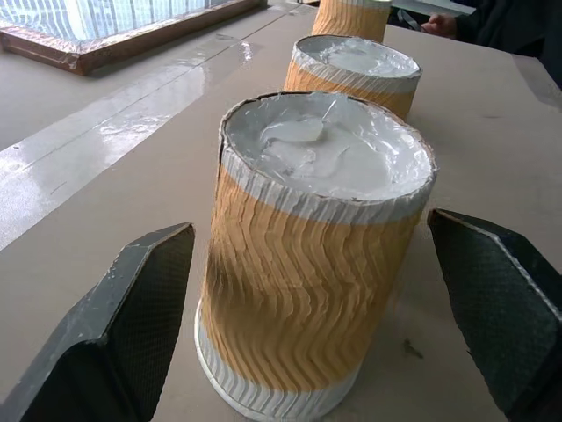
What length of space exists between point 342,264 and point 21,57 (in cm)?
33.3

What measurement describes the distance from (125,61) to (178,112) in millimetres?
101

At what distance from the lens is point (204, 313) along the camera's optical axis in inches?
4.23

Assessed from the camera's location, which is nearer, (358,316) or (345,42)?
(358,316)

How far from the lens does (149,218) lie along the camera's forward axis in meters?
0.17

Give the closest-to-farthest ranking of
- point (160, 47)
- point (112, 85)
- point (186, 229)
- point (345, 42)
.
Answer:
point (186, 229), point (345, 42), point (112, 85), point (160, 47)

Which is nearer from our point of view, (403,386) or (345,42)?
(403,386)

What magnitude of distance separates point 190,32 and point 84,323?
1.293 feet

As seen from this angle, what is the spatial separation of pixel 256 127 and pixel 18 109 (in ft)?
0.71

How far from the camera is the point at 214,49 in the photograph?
35.5 cm

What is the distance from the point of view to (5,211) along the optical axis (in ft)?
0.51

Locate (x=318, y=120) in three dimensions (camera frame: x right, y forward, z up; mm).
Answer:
(11, 100, 27)

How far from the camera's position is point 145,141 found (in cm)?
21.3

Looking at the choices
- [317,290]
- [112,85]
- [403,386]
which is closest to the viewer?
[317,290]

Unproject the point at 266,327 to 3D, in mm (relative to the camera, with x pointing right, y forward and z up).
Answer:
(-4, 85, -28)

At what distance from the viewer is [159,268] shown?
79mm

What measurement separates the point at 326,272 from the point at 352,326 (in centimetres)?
2.1

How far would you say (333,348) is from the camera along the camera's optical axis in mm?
90

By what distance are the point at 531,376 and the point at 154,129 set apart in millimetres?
224

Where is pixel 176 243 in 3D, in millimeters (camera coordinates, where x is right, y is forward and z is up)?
(-27, 91, -8)

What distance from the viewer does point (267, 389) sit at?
0.10 m

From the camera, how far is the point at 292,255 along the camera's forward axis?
0.244ft

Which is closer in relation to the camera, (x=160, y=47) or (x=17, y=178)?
(x=17, y=178)
